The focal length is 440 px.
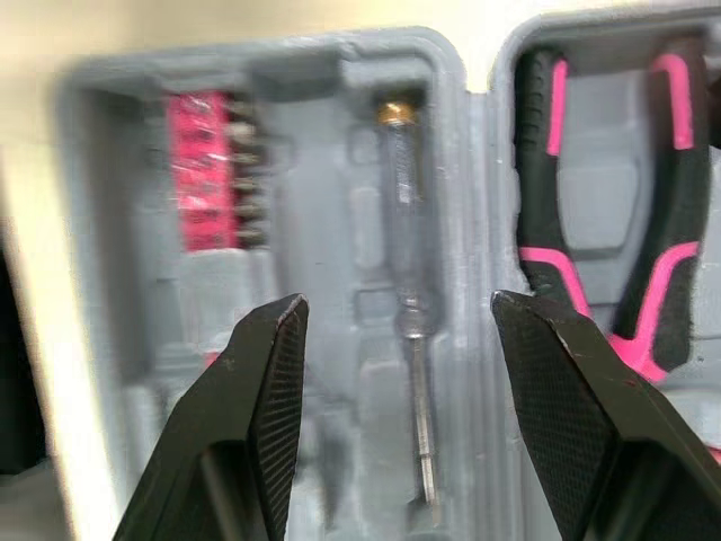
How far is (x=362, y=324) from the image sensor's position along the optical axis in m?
0.145

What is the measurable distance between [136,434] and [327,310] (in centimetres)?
7.8

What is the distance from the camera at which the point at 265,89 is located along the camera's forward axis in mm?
133

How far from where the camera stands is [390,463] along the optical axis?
5.75 inches

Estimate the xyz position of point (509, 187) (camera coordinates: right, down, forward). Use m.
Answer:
(0.045, -0.025, 0.135)

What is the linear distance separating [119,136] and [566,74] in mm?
141

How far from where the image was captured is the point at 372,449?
0.146 m

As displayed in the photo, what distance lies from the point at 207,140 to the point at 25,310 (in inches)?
3.90

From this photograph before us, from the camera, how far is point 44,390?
0.166 metres

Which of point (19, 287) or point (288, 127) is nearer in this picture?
point (288, 127)

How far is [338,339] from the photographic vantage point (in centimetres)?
14.6

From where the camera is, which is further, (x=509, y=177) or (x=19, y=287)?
(x=19, y=287)

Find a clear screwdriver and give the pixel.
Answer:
(407, 224)

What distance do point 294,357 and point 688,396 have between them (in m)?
0.131

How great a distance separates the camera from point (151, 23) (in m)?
0.144

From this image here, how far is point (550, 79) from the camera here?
13.0 centimetres

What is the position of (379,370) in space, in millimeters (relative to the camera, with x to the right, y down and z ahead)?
(6, 33, 144)

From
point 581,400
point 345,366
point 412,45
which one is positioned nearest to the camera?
point 581,400
